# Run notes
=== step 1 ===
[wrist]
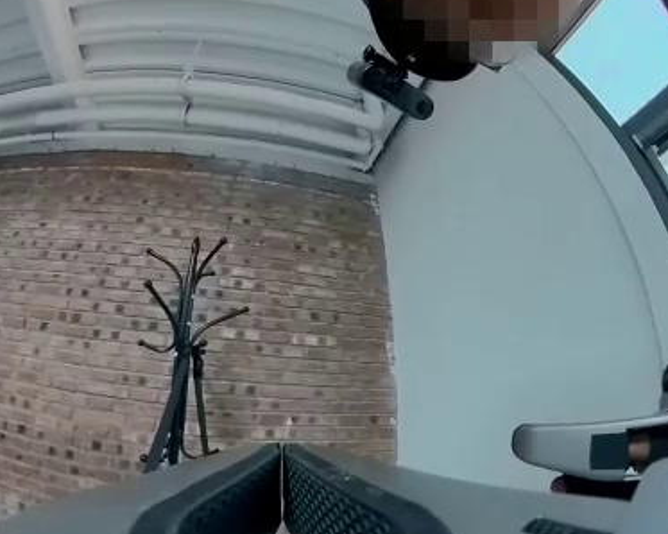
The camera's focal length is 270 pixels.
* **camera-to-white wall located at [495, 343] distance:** 34.7 in
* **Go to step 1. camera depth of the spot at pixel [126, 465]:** 25.7 in
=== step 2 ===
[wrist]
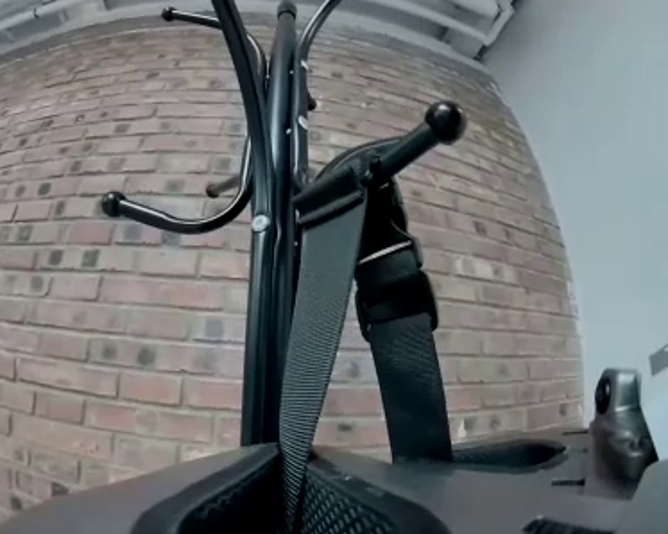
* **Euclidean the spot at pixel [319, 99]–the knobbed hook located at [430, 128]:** 27.4 in
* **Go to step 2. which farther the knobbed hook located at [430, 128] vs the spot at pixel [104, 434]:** the spot at pixel [104, 434]
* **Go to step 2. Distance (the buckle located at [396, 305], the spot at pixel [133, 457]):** 19.3 in
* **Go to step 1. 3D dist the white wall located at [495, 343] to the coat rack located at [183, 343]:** 40.7 in
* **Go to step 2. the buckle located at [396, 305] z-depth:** 5.5 in
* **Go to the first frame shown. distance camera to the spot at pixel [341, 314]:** 51.3 in
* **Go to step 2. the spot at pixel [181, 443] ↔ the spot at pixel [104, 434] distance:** 5.7 in
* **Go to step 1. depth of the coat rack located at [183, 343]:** 27.7 in
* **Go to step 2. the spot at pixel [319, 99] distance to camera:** 28.0 in
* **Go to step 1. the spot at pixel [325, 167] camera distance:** 68.7 in
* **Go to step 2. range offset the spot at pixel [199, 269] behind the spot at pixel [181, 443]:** 4.6 in
